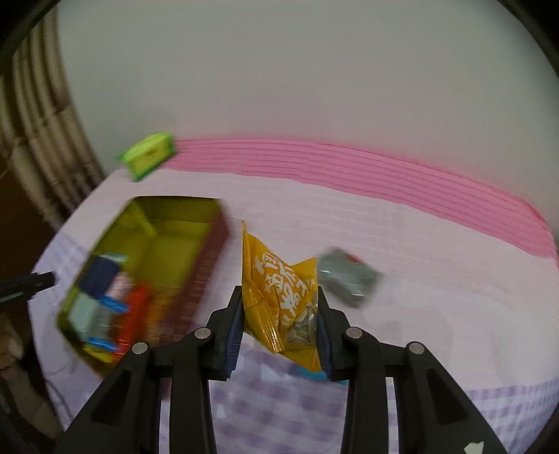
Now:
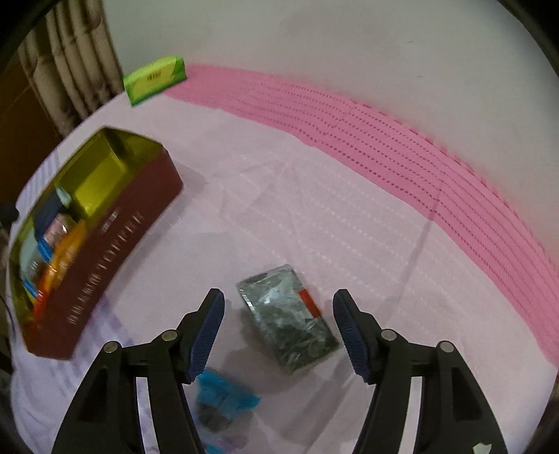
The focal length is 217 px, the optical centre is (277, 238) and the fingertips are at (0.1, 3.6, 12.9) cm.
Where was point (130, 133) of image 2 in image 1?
[175, 196]
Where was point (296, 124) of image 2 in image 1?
[291, 171]
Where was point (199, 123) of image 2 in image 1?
[216, 186]
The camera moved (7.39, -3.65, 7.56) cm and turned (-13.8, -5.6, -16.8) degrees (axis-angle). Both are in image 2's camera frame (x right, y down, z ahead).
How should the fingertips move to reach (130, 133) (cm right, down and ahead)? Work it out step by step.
Same point in image 1: (175, 196)
Lens distortion: too large to triangulate
Depth ≈ 16.7 cm
Right of the camera ≈ -15.4 cm
Down from the camera ≈ -10.9 cm
From the fingertips = (right, down, depth) - fingertips = (-15.4, -10.9, 16.7) - (0.1, 3.6, 12.9) = (-15.5, -14.5, 3.8) cm
Between the fingers? no
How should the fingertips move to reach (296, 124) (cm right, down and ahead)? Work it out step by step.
Same point in image 1: (291, 171)
Lens distortion: noticeable, but triangulation still works here
Without the rotation = (291, 171) rotated by (13.8, 5.6, 16.8) degrees = (345, 118)
Parallax in x = 345 - 296 = 49 px
Pixels from centre = 345 - 277 = 68 px
Depth = (focal length · move right - pixels from centre · move ahead) / parallax = (217 · 7.39 - 68 · 7.56) / 49 = (1603.63 - 514.08) / 49 = 1089.55 / 49 = 22.2 cm
Right of the camera ≈ 2.1 cm
Down from the camera ≈ -13.0 cm
From the fingertips = (right, down, depth) - fingertips = (2.1, -13.0, 22.2) - (0.1, 3.6, 12.9) = (2.0, -16.6, 9.3) cm
Between the fingers? no
